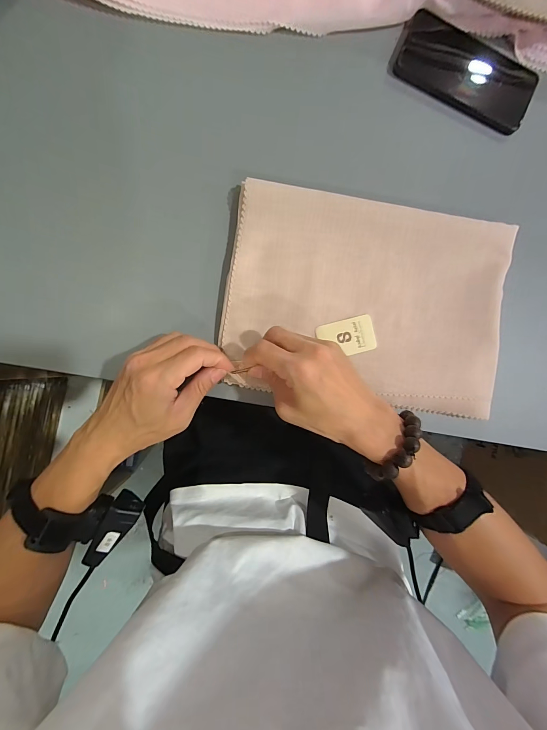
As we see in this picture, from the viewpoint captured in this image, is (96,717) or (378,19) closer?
(96,717)

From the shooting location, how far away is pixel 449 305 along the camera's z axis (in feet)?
1.142

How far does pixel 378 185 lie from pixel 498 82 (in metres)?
0.169

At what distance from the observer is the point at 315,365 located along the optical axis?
0.863ft

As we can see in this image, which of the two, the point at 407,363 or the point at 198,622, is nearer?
the point at 198,622

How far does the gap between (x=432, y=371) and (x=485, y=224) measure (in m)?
0.170

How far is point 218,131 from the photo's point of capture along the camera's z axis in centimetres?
39.3

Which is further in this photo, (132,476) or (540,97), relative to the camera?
(132,476)

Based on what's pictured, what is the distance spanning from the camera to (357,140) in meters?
0.386

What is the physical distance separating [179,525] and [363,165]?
519mm

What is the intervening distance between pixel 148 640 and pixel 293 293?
0.327 m

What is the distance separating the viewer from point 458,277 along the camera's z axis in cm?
34.5

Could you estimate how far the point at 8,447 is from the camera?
534 millimetres

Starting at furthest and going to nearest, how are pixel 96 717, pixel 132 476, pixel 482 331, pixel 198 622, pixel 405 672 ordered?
1. pixel 132 476
2. pixel 482 331
3. pixel 198 622
4. pixel 405 672
5. pixel 96 717

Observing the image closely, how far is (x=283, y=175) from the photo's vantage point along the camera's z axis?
420 mm

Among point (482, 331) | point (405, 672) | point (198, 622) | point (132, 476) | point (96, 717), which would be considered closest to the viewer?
point (96, 717)

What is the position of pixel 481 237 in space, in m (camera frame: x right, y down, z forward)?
(0.230, -0.140, 0.342)

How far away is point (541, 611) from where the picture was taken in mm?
260

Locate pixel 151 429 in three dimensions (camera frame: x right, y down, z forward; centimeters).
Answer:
(-10.9, 5.7, 27.6)

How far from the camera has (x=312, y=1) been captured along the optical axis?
1.119 feet

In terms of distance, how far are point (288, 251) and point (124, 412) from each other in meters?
0.228

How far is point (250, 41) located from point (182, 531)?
0.588m

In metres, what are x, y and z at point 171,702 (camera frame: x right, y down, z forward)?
(-0.070, 0.233, 0.213)
